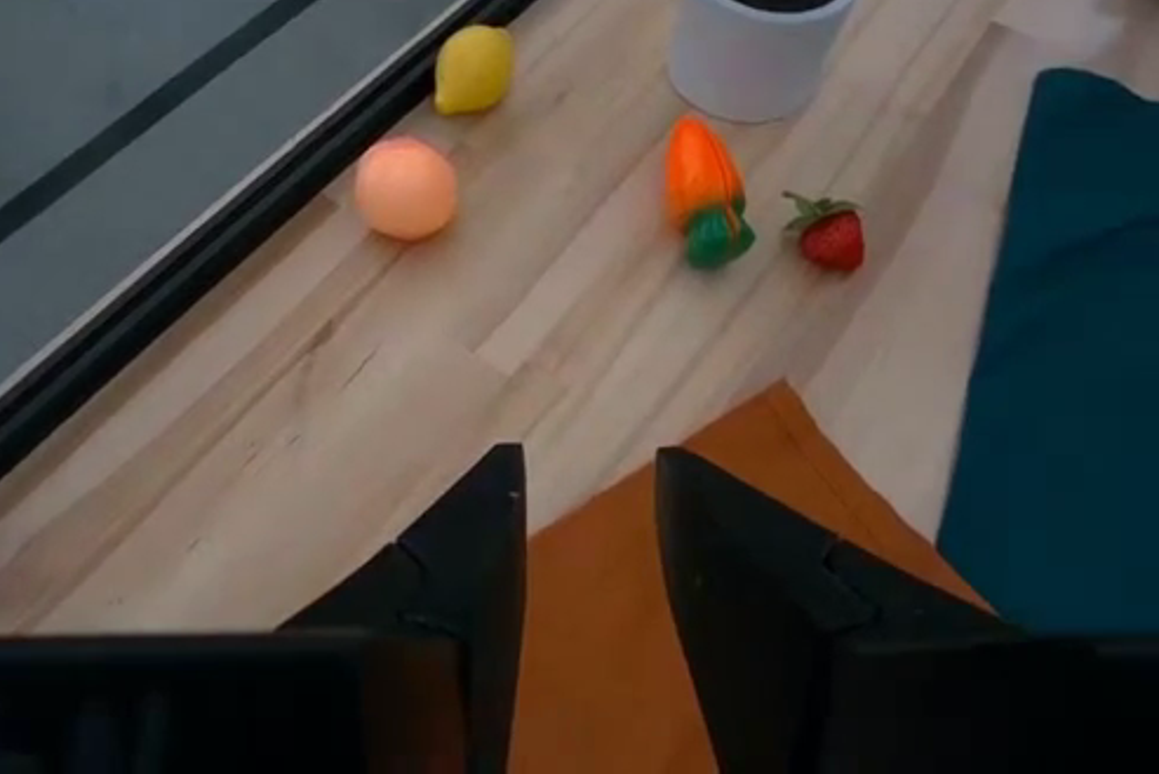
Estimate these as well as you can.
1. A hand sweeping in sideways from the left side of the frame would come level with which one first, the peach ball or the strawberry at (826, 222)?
the peach ball
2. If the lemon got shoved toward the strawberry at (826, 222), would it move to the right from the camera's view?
yes
